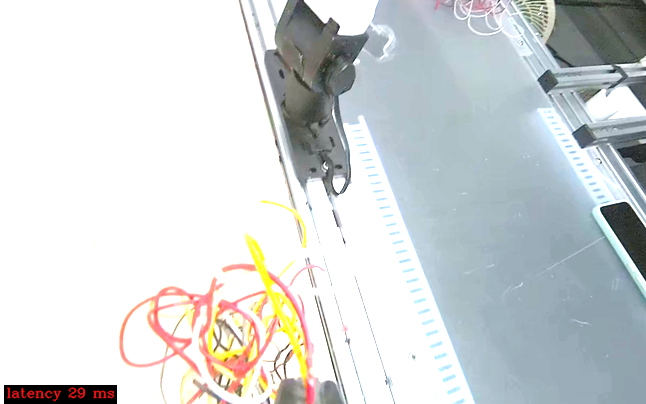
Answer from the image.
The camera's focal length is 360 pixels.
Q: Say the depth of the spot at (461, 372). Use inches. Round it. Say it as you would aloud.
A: sixteen inches
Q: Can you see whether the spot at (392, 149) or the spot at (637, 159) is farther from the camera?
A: the spot at (637, 159)
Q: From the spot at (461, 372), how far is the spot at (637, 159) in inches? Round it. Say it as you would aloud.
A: twenty-four inches
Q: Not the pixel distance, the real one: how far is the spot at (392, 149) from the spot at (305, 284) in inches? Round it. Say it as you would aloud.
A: eight inches
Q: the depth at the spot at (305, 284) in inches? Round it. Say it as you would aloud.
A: fifteen inches
